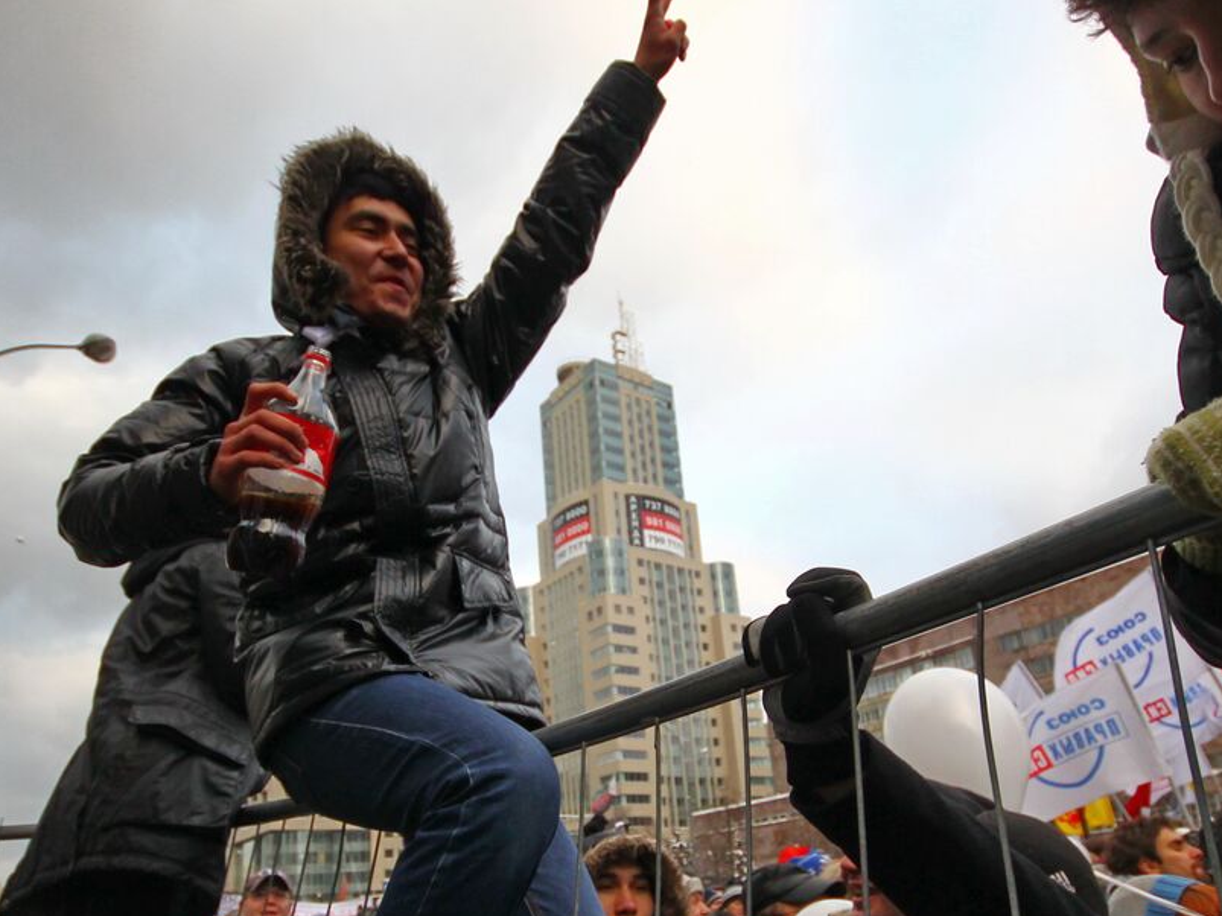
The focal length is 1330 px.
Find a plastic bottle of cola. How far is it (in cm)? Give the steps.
Location: (288, 486)
Endpoints: (256, 577), (329, 350)
Span in the image = √((329 − 256)² + (577 − 350)²) = 238 px
Actual span ≈ 20.9 cm
Distance from the camera = focal length × actual span / span in the image = 1330 × 20.9 / 238 = 116.8 cm
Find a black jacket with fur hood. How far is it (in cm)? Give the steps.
Location: (390, 434)
Endpoints: (244, 709), (614, 64)
Span in the image = √((614 − 244)² + (709 − 64)²) = 744 px
Actual span ≈ 73.5 cm
Distance from the camera = focal length × actual span / span in the image = 1330 × 73.5 / 744 = 131.4 cm
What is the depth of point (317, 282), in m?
1.388
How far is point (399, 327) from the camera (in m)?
1.416
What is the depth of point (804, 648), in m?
0.970
